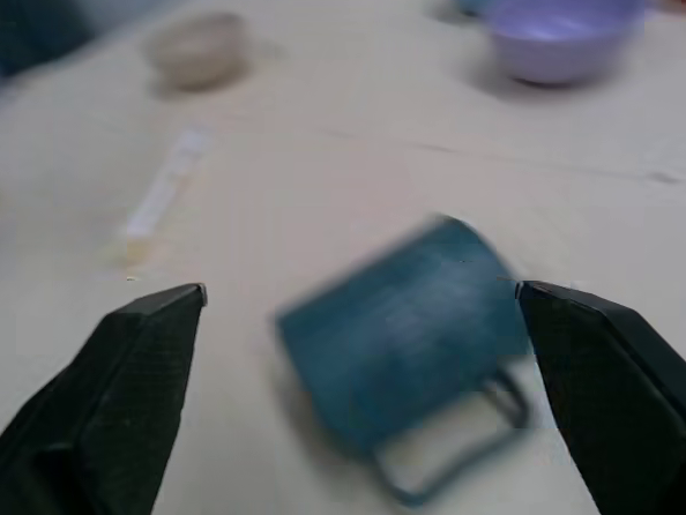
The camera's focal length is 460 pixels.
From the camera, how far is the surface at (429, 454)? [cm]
20 centimeters
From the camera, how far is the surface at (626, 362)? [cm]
7 centimeters
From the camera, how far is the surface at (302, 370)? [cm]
19 centimeters
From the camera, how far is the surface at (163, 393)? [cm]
8 centimeters
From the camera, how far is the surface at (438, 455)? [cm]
20 centimeters
